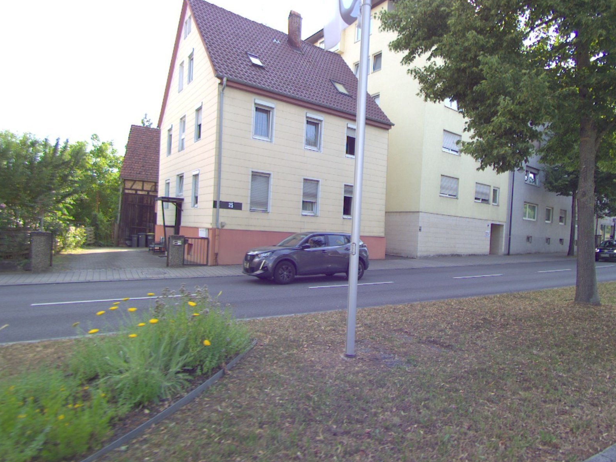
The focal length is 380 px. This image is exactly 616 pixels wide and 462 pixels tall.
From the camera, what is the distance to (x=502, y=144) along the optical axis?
5648mm

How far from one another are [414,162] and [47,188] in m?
18.1

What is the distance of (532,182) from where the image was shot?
30.9 meters

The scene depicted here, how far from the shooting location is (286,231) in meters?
16.9

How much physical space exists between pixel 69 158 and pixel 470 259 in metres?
20.5

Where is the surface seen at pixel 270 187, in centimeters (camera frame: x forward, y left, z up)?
(1649, 160, 180)

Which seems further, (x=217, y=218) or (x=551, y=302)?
(x=217, y=218)

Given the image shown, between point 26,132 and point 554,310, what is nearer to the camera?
point 554,310

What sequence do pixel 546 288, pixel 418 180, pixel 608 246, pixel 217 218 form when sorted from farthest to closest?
pixel 608 246
pixel 418 180
pixel 217 218
pixel 546 288

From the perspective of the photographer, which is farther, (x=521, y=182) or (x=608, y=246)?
(x=521, y=182)

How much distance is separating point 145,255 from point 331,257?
31.9ft

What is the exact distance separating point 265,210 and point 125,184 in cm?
1774

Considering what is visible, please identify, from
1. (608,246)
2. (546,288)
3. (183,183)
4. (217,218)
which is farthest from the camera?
(608,246)

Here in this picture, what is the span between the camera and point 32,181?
15.6 meters

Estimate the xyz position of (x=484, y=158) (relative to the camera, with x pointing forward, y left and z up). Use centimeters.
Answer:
(568, -266, 104)

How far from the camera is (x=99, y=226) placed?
88.8 ft

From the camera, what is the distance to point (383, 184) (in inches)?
800

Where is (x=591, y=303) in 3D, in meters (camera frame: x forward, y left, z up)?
(6.73, -5.14, -1.27)

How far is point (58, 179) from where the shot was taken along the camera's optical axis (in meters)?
17.4

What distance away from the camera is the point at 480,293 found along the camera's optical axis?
8.60 metres

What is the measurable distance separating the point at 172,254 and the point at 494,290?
10959 millimetres

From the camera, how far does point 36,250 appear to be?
12293 mm

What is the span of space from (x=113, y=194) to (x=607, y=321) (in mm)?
30378
